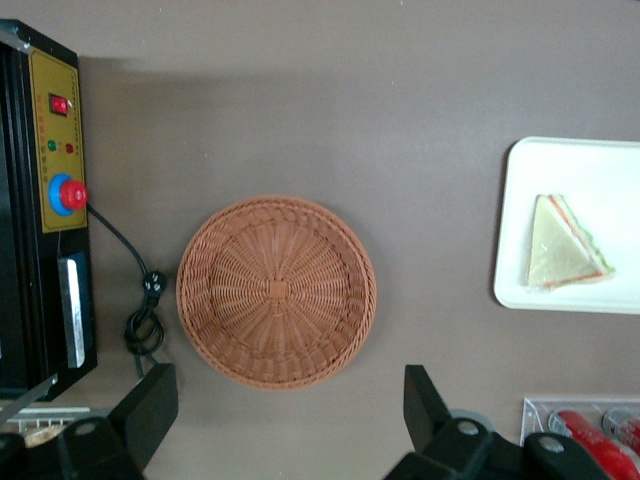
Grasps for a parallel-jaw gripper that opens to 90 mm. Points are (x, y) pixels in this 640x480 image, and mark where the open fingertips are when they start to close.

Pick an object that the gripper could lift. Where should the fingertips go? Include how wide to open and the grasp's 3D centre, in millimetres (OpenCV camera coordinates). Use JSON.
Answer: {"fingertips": [[136, 297], [169, 304]], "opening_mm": 53, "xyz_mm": [-270, 88, 616]}

